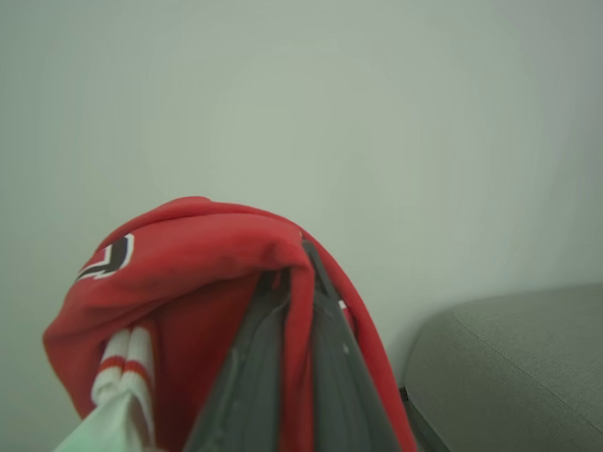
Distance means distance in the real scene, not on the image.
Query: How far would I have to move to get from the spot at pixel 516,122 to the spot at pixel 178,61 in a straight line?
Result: Approximately 63.3 cm
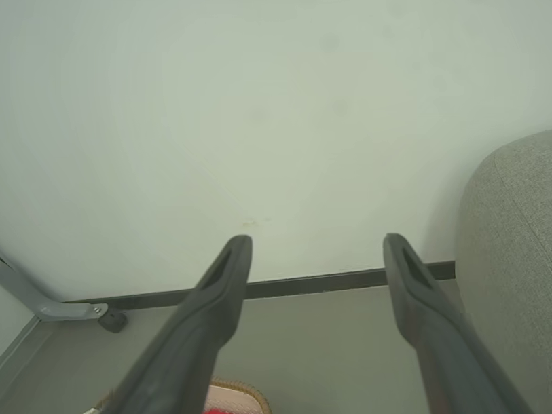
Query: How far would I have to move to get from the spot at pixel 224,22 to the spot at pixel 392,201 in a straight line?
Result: Approximately 36.2 cm
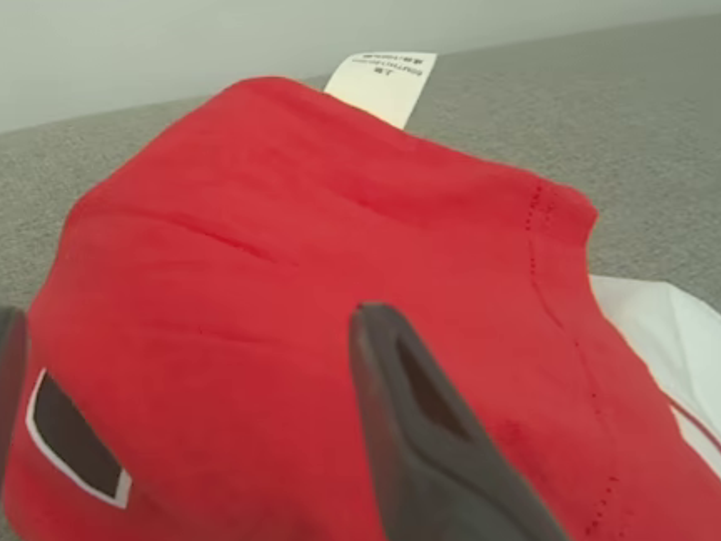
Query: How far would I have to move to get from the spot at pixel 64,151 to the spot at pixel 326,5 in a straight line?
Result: Approximately 21.8 cm
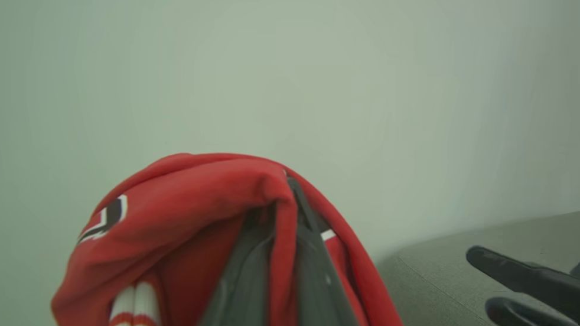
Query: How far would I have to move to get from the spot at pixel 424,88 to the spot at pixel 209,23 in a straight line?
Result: Approximately 46.9 cm
